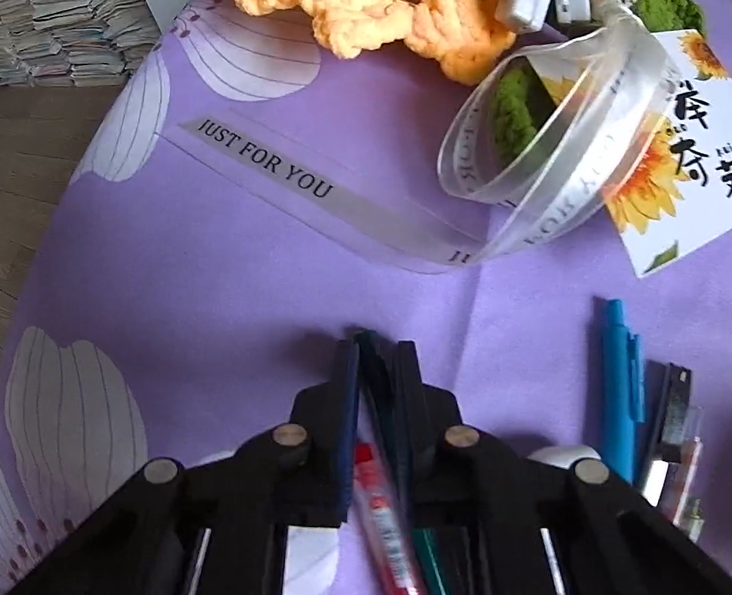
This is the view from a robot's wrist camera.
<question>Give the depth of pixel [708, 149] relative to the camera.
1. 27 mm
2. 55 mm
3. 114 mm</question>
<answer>3</answer>
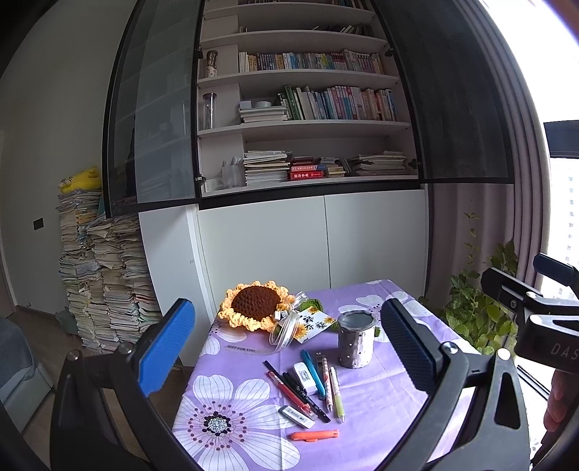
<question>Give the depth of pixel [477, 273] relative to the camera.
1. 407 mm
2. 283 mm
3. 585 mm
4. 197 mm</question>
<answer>3</answer>
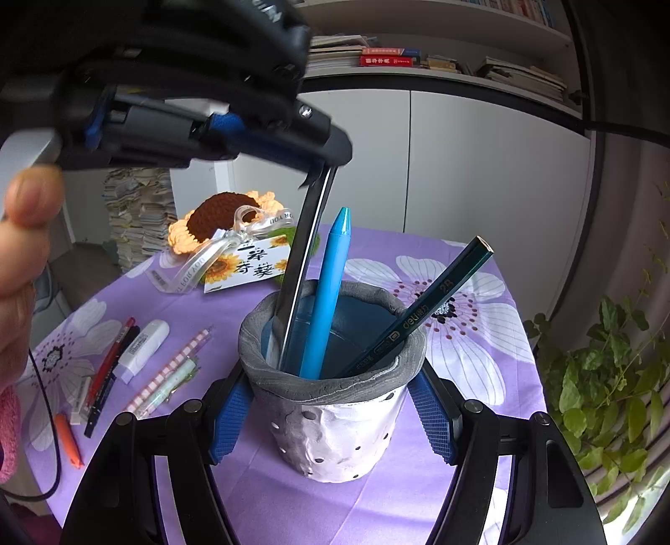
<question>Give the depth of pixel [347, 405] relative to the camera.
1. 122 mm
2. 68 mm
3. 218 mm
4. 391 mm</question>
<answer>2</answer>
